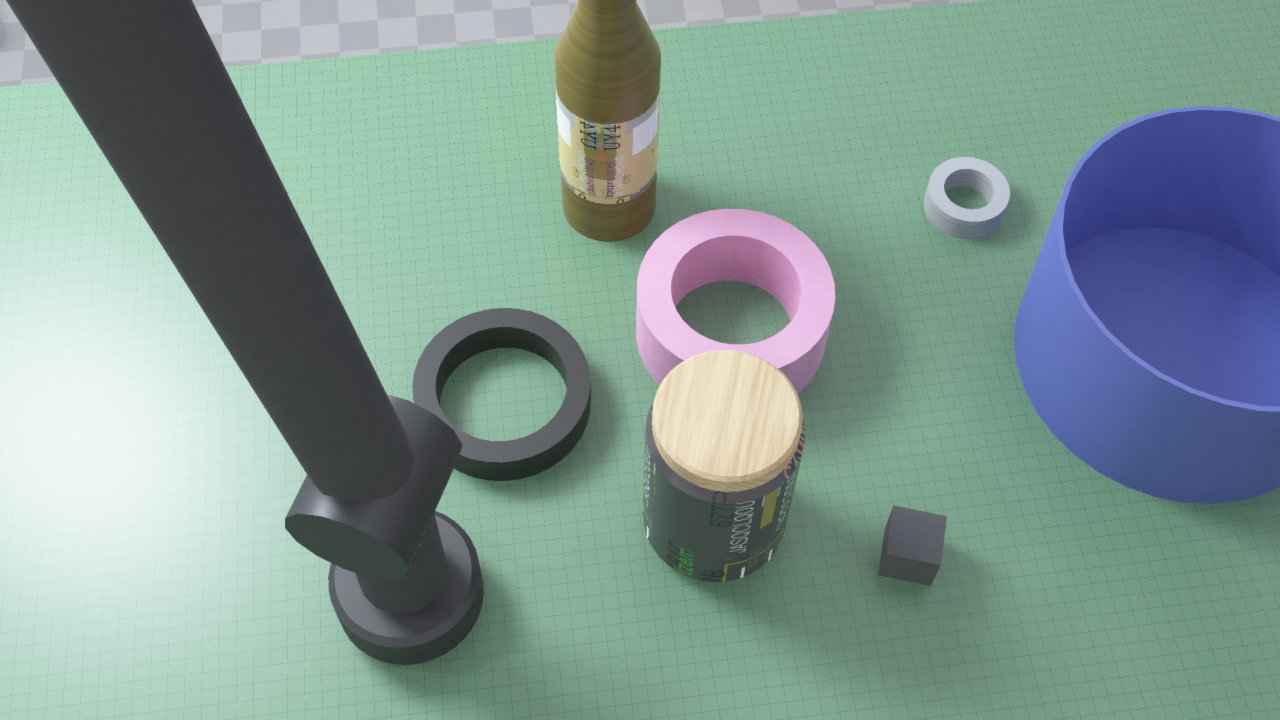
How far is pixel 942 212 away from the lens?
0.93 m

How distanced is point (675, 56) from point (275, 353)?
1.730 feet

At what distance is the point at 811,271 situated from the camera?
2.855ft

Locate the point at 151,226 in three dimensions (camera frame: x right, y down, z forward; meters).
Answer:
(-0.167, -0.046, 0.508)

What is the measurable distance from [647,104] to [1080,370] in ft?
0.92

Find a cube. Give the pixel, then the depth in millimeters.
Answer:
[912,545], 802 millimeters

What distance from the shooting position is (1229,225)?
925mm

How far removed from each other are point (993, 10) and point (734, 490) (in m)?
0.49

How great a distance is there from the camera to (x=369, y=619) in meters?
0.77

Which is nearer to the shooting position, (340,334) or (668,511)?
(340,334)

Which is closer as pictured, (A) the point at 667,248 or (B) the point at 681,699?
(B) the point at 681,699

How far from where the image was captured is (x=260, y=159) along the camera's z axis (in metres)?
0.50

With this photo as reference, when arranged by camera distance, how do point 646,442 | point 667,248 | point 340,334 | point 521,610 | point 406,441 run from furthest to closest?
point 667,248, point 521,610, point 646,442, point 406,441, point 340,334

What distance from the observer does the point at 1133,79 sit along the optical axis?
101.2cm

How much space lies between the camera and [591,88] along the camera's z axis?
81.7cm

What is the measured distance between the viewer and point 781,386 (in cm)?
74.0

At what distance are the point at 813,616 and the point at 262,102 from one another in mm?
500

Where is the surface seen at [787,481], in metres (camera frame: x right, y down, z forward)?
(0.073, 0.060, 0.738)
